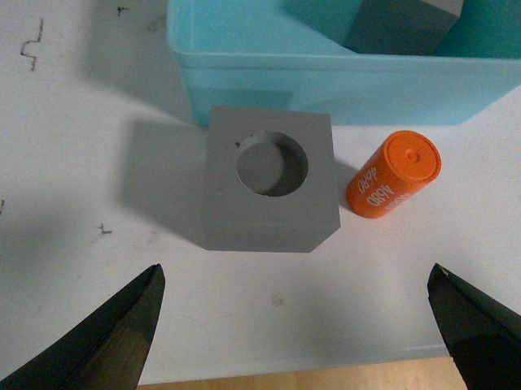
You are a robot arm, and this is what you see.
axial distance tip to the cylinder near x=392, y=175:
0.133 meters.
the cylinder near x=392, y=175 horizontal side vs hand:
Right.
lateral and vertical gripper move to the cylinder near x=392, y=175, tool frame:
Right: 0.086 meters, down: 0.031 meters.
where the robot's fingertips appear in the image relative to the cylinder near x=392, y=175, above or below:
Below.
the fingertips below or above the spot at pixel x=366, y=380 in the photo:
Above.
